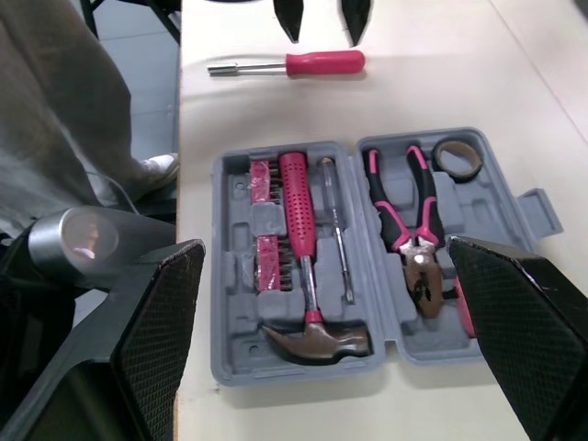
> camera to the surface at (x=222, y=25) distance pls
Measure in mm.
Its depth is about 453 millimeters.
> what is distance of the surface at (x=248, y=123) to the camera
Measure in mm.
Roughly 372 millimeters.
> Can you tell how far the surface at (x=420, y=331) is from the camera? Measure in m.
It's 0.258 meters away.
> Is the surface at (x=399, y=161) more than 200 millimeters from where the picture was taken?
Yes.
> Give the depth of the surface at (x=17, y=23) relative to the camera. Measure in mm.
Somewhere near 557 millimeters.
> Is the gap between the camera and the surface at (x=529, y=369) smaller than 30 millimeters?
No.
